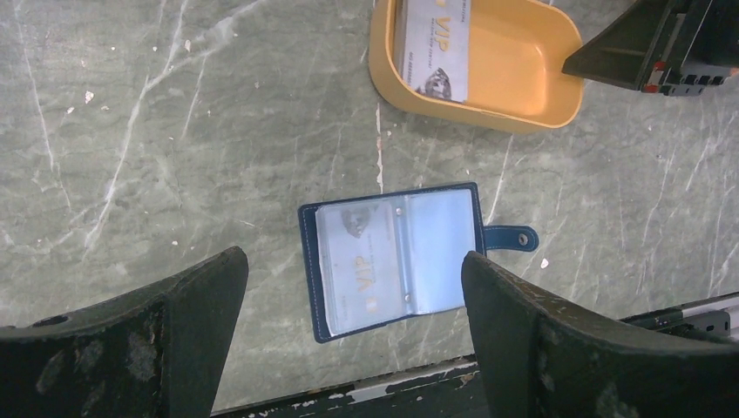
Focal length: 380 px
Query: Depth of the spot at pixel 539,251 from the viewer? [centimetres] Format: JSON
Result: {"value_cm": 36.4}
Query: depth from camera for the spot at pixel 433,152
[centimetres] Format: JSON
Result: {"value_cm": 31.8}
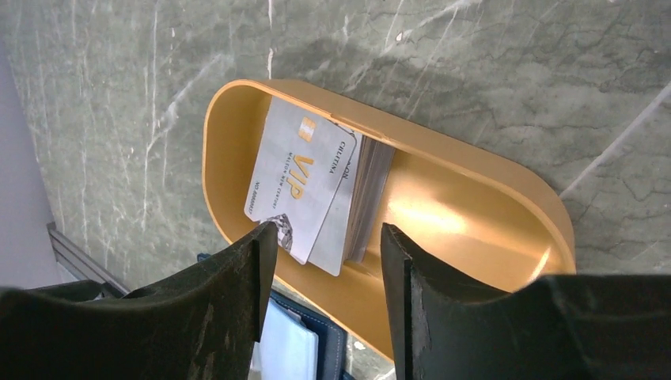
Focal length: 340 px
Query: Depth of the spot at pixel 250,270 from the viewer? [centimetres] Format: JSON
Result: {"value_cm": 10.6}
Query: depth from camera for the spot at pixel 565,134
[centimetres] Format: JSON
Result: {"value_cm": 13.5}
